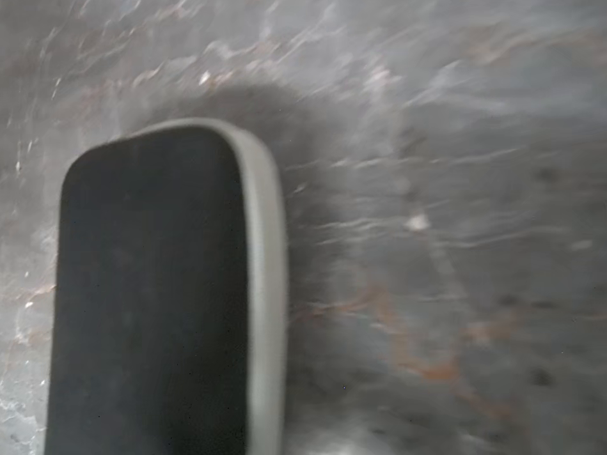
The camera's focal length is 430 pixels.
estimated 3D distance, the spot at (80, 281) to the sleeve at (150, 348) (m)	0.04
the spot at (456, 220) → the spot at (106, 312) length (m)	0.11
the sleeve at (150, 348) z-depth (m)	0.12
measured distance the spot at (29, 441) to the spot at (414, 151) (m)	0.20
direct distance the spot at (215, 39)–the spot at (515, 288) (m)	0.13
